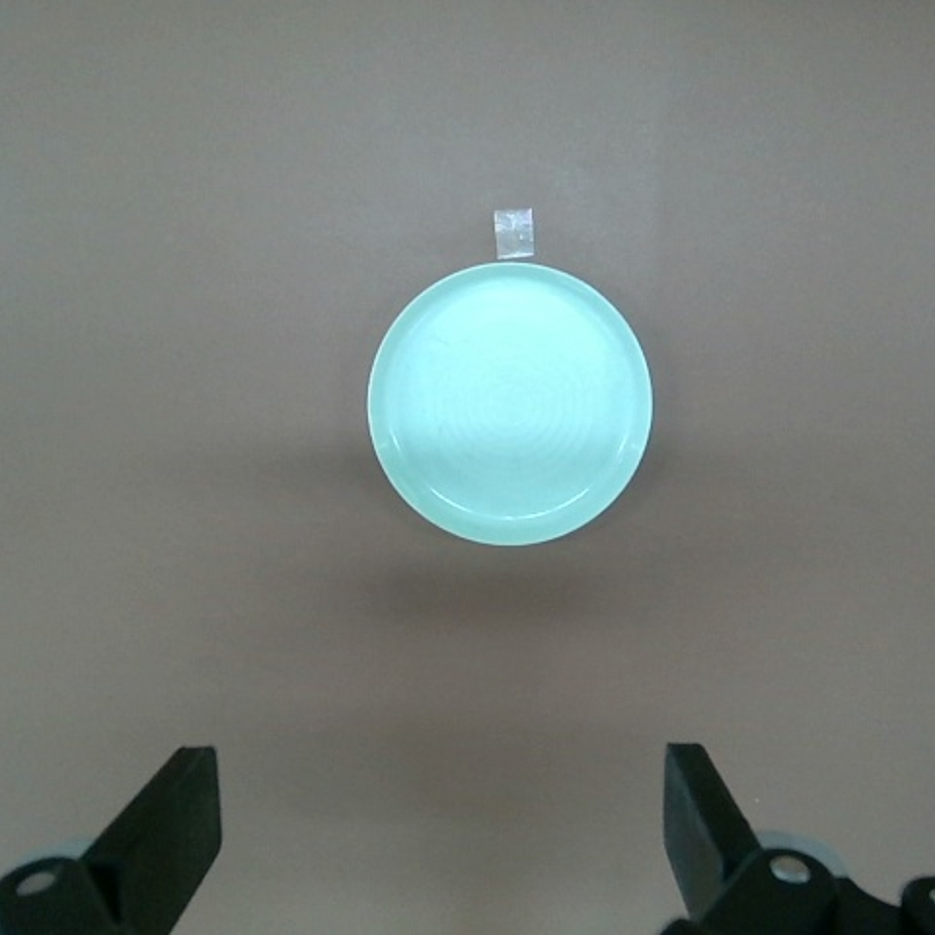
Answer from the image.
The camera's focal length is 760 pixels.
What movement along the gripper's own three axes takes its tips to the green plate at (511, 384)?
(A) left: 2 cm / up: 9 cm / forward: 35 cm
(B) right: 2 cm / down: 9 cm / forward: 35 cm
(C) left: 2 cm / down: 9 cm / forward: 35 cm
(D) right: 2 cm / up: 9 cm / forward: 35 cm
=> D
